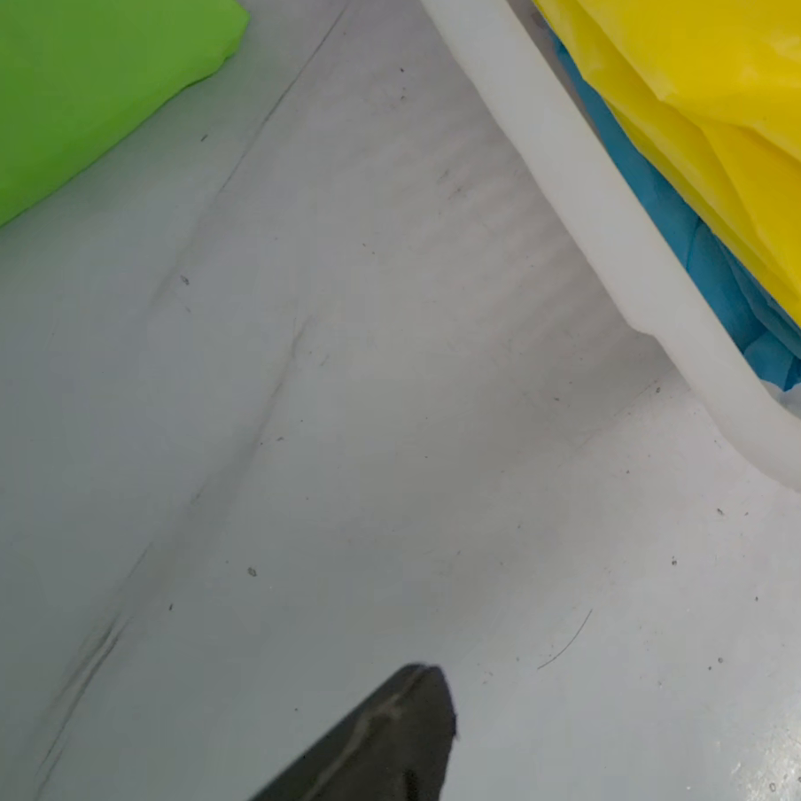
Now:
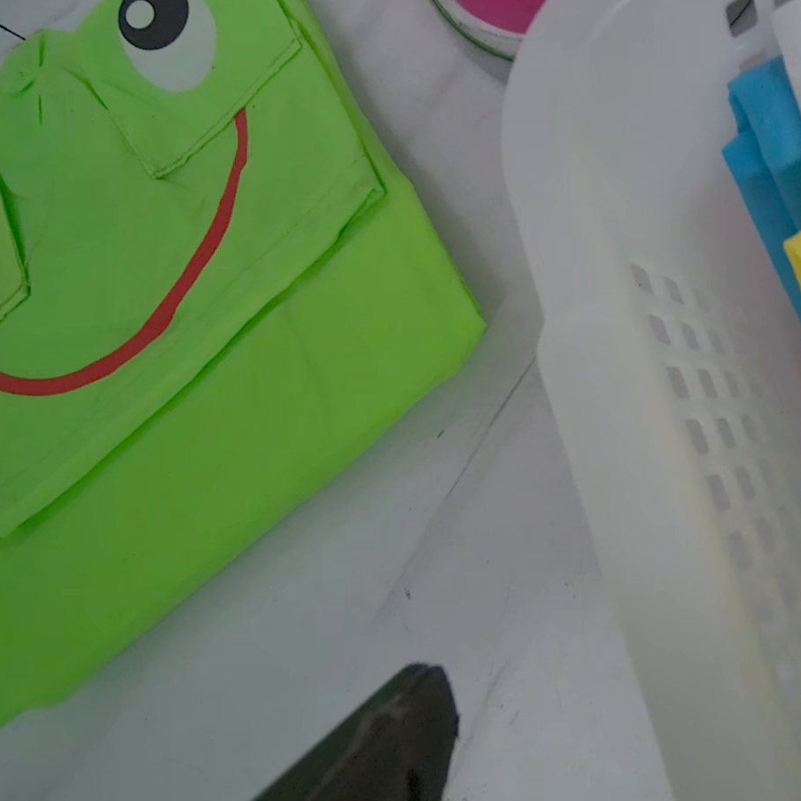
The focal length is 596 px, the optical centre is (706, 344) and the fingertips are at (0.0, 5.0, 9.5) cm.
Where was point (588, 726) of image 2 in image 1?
[399, 350]
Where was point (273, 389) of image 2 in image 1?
out of view
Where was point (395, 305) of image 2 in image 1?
[137, 1]
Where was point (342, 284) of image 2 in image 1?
out of view
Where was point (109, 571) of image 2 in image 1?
out of view
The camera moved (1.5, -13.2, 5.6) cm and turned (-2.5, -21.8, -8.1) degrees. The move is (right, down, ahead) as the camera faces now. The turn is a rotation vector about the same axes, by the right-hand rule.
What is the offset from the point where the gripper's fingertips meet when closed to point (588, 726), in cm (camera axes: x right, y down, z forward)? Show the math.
In image 1: (399, 350)
Lens distortion: small
With the camera's turn undone = (399, 350) rotated by (2.5, 21.8, 8.1) degrees = (652, 301)
Shift in y = 301 − 726 = -425 px
Pixels from centre = 301 − 344 = -43 px
Depth = (focal length × move down − pixels from centre × move ahead) / shift = (596 × (-13.2) − (-43) × 5.6) / (-425) = (-7867.2 − (-240.8)) / (-425) = -7626.4 / (-425) = 17.9 cm
Right of the camera ≈ -3.6 cm
Down from the camera ≈ 10.7 cm
From the fingertips = (right, down, depth) − fingertips = (-3.6, 10.7, 17.9) − (0.0, 5.0, 9.5) = (-3.6, 5.7, 8.4) cm
If I closed now, would that point be between the fingertips? no
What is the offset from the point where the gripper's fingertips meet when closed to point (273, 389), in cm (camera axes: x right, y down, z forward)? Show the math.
In image 1: out of view, so can't triangulate
Estimated depth ≈ 20.5 cm
Right of the camera = (x − centre x) × depth / focal length = (273 − 706) × 20.5 / 596 = -14.9 cm
Down from the camera = (y − centre y) × depth / focal length = (389 − 344) × 20.5 / 596 = 1.5 cm
From the fingertips = (right, down, depth) − fingertips = (-14.9, 1.5, 20.5) − (0.0, 5.0, 9.5) = (-14.9, -3.5, 11.0) cm
If I closed now, would that point be between the fingertips? no
